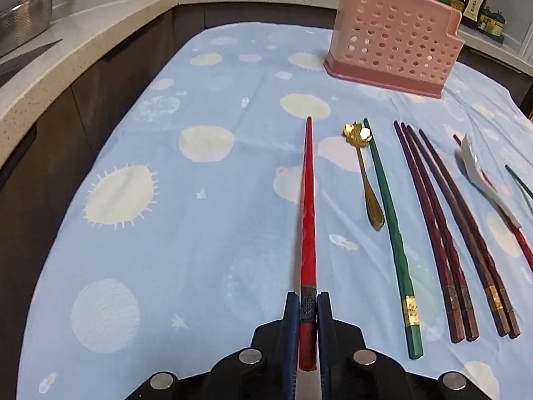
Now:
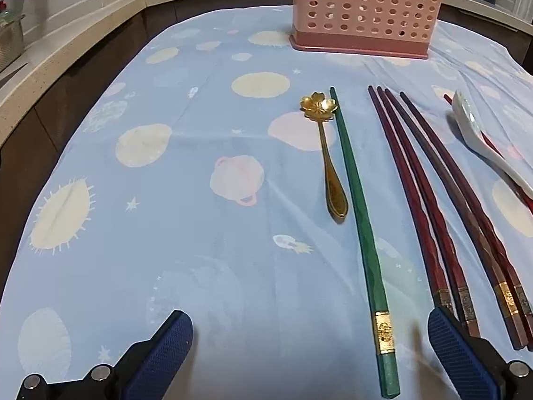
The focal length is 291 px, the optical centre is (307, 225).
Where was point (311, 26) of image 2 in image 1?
[348, 57]
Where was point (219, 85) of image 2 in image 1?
[268, 101]
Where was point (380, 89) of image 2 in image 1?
[403, 125]
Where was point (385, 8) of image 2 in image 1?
[413, 51]
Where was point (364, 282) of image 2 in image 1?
[395, 276]
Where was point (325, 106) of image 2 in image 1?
[362, 135]
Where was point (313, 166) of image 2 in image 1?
[355, 183]
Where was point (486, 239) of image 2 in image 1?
[481, 254]
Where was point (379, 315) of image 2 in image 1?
[408, 298]
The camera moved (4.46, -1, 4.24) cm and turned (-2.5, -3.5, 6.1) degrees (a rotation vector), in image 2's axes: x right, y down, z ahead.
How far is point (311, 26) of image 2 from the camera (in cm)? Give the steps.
In image 1: (348, 57)
Lens distortion: too large to triangulate
Depth by eye ≈ 28.0 cm
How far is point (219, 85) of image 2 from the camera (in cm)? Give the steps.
In image 1: (268, 101)
Lens distortion: too large to triangulate
Depth by eye ≈ 24.2 cm
